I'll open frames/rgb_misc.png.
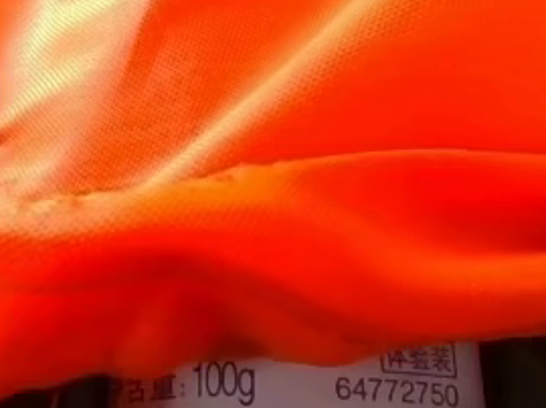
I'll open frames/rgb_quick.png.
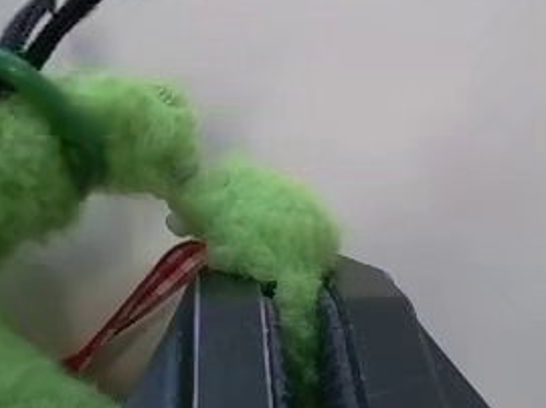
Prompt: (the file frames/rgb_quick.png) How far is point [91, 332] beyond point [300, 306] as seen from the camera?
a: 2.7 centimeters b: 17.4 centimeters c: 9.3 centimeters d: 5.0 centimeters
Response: a

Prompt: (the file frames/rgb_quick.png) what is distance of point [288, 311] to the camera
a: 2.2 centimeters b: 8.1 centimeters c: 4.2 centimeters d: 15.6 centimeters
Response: b

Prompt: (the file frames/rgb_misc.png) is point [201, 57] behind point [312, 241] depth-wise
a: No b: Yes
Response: b

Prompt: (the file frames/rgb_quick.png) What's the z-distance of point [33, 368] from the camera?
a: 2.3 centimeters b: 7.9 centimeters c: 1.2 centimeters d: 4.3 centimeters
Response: b

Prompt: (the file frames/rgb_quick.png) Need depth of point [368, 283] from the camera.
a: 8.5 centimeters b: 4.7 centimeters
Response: a

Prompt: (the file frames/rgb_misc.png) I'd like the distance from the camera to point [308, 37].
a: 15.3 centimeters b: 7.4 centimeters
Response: b

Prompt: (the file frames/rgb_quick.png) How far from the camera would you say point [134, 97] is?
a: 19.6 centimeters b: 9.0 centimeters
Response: b

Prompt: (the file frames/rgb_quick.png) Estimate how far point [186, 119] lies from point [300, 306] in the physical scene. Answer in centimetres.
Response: 2.7 centimeters

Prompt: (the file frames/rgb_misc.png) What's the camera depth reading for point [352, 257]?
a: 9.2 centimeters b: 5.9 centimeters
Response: b

